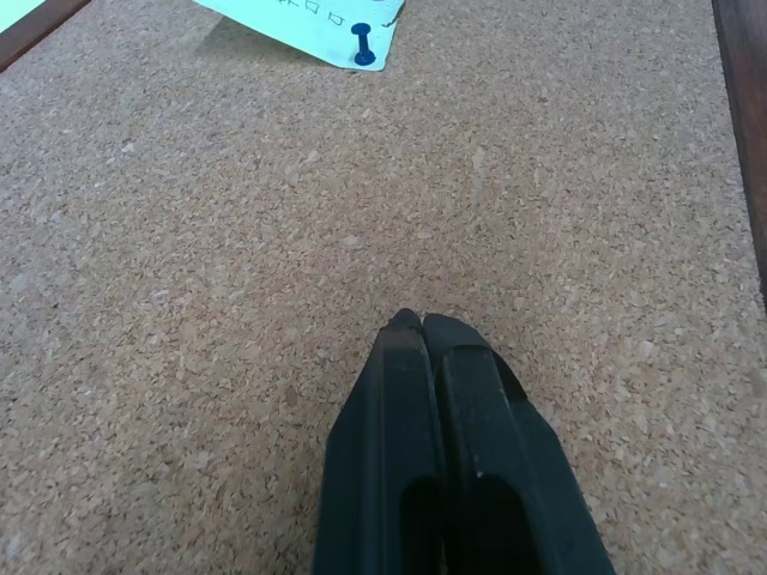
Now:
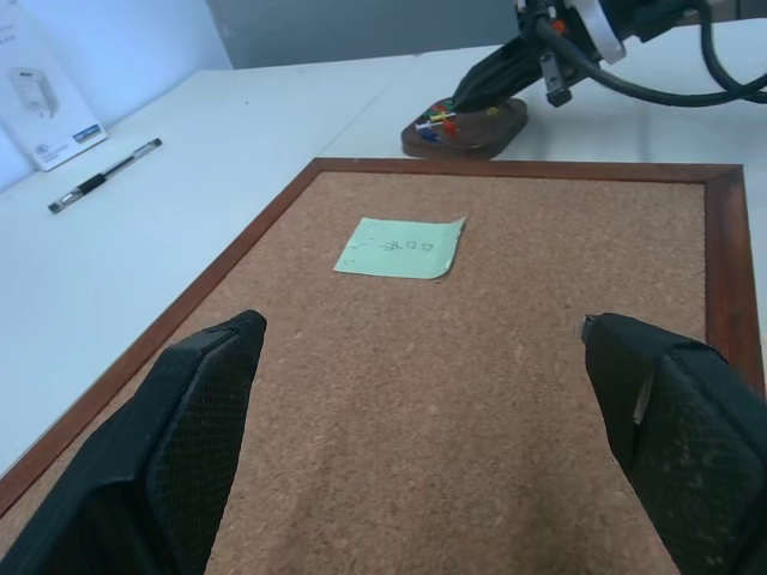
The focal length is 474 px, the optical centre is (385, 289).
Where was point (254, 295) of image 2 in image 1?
[55, 93]
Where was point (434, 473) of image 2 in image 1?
[358, 336]
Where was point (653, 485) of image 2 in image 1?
on the gripper
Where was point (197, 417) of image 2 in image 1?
on the gripper
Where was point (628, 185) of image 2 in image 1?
out of view
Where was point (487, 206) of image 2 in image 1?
out of view
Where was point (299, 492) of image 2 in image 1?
[123, 383]
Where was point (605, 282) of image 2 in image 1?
[592, 70]
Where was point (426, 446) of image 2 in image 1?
[342, 295]
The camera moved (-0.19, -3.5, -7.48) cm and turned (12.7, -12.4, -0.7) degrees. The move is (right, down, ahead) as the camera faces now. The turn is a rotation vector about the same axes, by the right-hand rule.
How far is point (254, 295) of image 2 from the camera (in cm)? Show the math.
Match in image 1: (55, 93)
Lens distortion: small
Without the rotation = (55, 93) rotated by (-12.7, 12.4, 0.7) degrees = (205, 219)
Parallax in y = 219 - 295 = -76 px
Pixels from centre = 219 - 289 = -70 px
Depth = (focal length * move down - pixels from centre * move ahead) / parallax = (474 * (-3.5) - (-70) * (-7.48)) / (-76) = (-1659 - 523.6) / (-76) = -2182.6 / (-76) = 28.7 cm
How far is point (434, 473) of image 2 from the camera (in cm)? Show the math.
Match in image 1: (358, 336)
Lens distortion: small
Without the rotation = (358, 336) rotated by (-12.7, 12.4, 0.7) degrees = (462, 448)
Parallax in x = 462 - 434 = 28 px
Pixels from centre = 462 - 385 = 77 px
Depth = (focal length * move right - pixels from centre * move ahead) / parallax = (474 * (-0.19) - 77 * (-7.48)) / 28 = (-90.06 - (-575.96)) / 28 = 485.9 / 28 = 17.4 cm
